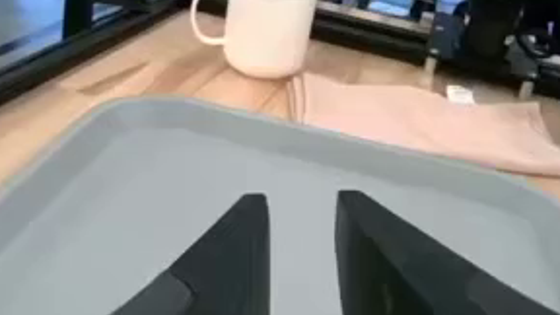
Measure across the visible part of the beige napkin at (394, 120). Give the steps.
True span ≈ 24.8 cm
Edges: (290, 108), (550, 140)
Span in pixels = √((550 − 290)² + (140 − 108)²) = 262 px
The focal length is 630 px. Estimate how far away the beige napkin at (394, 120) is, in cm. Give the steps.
Depth = focal length × true span ÷ span in pixels = 630 × 24.8 ÷ 262 = 59.6 cm
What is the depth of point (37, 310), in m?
0.315
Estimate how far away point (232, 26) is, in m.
0.618
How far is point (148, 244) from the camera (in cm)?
37.5
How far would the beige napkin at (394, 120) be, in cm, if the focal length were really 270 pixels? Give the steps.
Depth = focal length × true span ÷ span in pixels = 270 × 24.8 ÷ 262 = 25.6 cm
